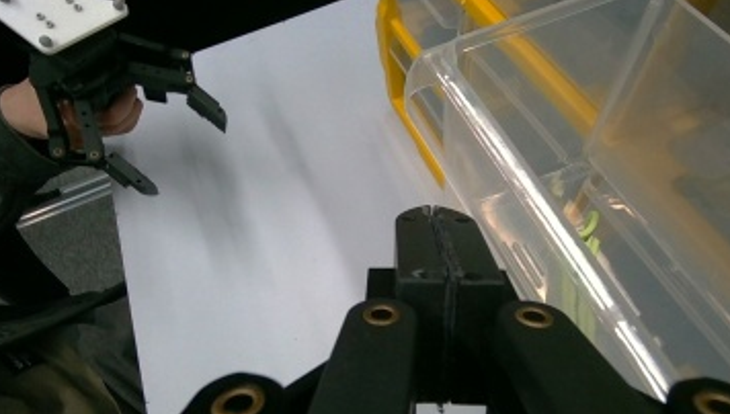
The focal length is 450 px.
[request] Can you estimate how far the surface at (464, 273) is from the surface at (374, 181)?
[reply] Around 37.3 cm.
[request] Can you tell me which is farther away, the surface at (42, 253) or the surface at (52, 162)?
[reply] The surface at (42, 253) is more distant.
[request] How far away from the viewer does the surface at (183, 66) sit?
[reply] Roughly 37.7 cm.
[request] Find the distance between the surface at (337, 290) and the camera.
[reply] Somewhere near 39.8 cm.
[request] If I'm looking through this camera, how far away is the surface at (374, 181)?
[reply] The depth is 45.3 cm.
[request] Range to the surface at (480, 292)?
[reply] It's about 7.9 cm away.
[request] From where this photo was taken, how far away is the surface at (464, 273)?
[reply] 8.2 cm, roughly.
